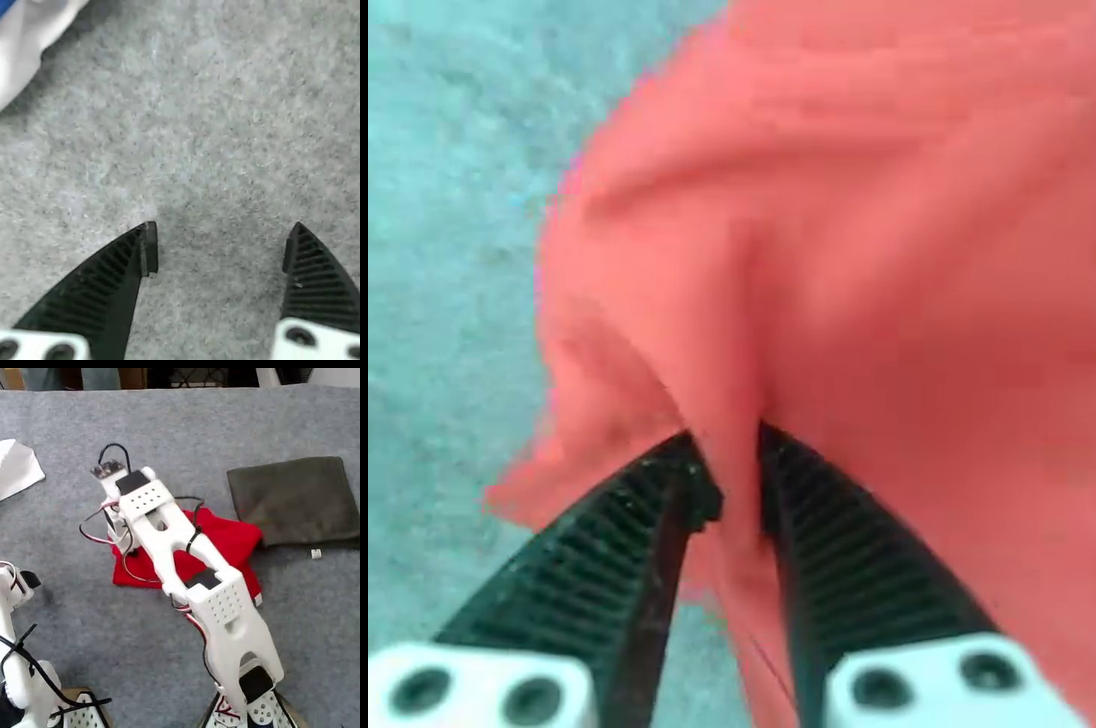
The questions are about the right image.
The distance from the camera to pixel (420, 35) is 10.2 centimetres.
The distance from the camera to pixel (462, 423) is 14.0 centimetres.
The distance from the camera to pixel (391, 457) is 14.6 centimetres.
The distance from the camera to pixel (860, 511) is 10.4 centimetres.
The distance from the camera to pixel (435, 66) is 10.4 centimetres.
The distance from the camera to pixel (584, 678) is 7.4 centimetres.
